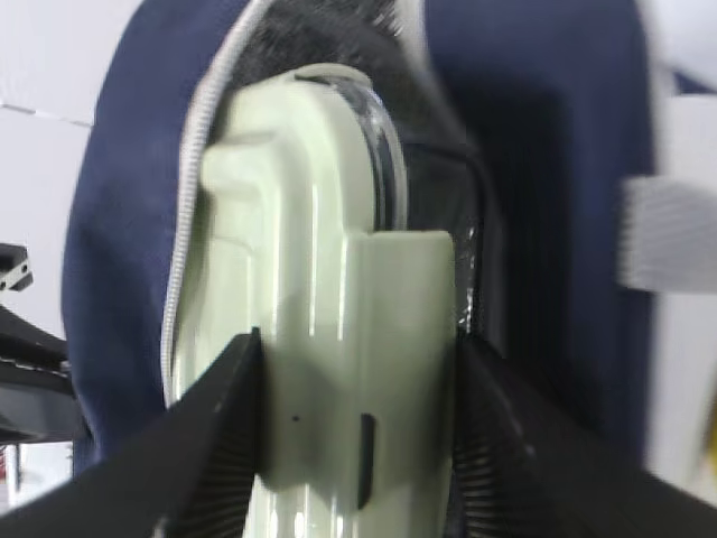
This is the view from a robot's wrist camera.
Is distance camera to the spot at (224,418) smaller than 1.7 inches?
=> no
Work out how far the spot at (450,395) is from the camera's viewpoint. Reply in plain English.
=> Seen from the camera, the spot at (450,395) lies at a depth of 4.2 inches.
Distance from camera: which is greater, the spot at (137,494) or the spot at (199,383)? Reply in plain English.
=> Looking at the spot at (137,494) and the spot at (199,383), the one further back is the spot at (199,383).
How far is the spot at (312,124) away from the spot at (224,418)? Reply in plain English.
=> distance from the spot at (312,124) to the spot at (224,418) is roughly 2.1 inches
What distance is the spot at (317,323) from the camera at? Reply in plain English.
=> The range from the camera to the spot at (317,323) is 3.9 inches.
